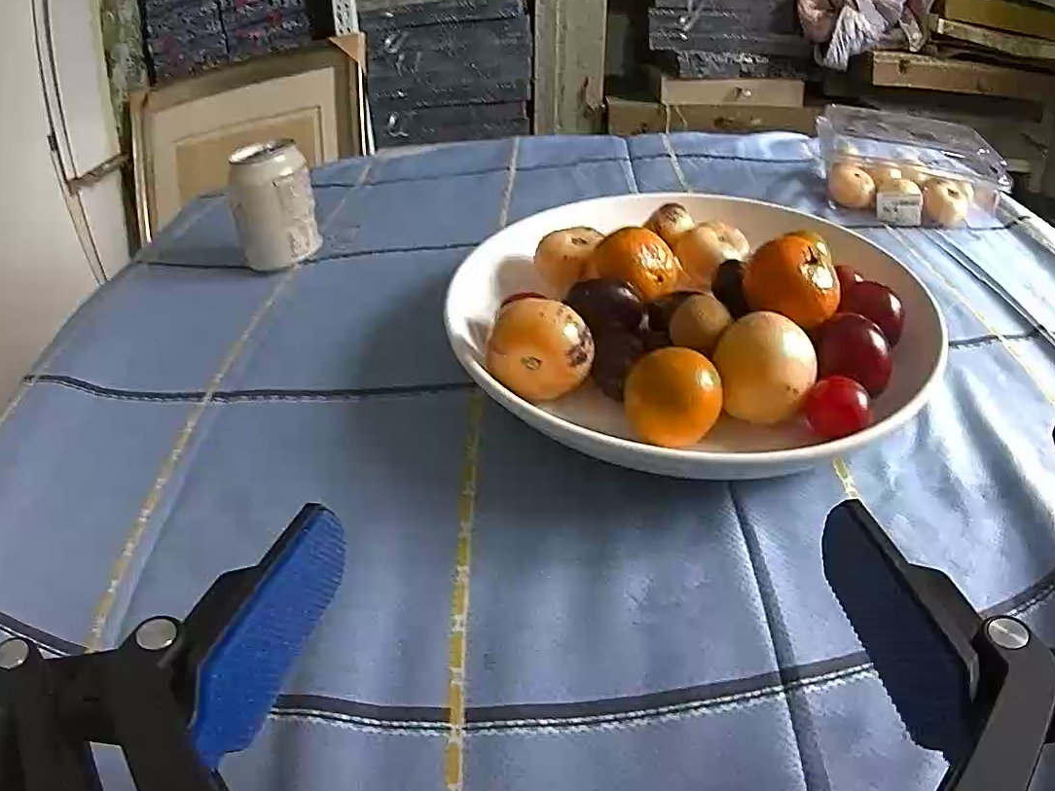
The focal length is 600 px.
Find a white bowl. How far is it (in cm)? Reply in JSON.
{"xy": [752, 455], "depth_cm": 19.6}
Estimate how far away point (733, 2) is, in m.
1.18
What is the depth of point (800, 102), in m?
1.29
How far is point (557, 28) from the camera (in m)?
1.23
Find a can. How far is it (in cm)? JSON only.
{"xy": [271, 183], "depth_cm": 36.9}
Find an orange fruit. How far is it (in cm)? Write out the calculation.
Pixel: (671, 389)
Opposite edges: (624, 396), (721, 396)
Apparent size = 721 − 624 = 97 px
Real size ≈ 3.7 cm
Depth = focal length × real size / apparent size = 600 × 3.7 / 97 = 22.9 cm
